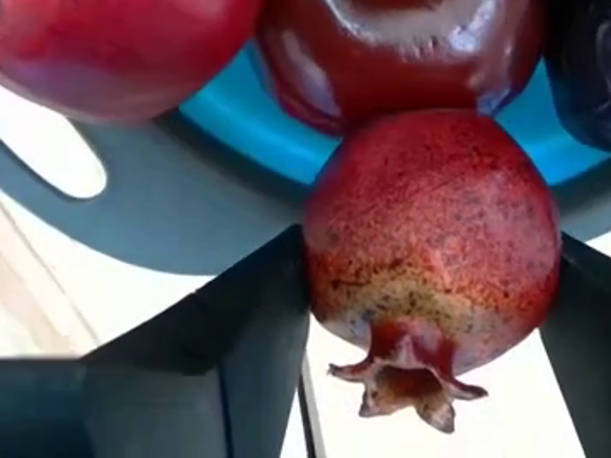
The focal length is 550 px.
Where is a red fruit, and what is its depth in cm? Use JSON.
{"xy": [431, 213], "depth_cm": 8.2}
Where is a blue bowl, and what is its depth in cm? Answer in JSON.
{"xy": [230, 109], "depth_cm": 11.5}
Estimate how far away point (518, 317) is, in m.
0.083
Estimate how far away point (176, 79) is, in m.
0.072
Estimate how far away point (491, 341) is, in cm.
8.3
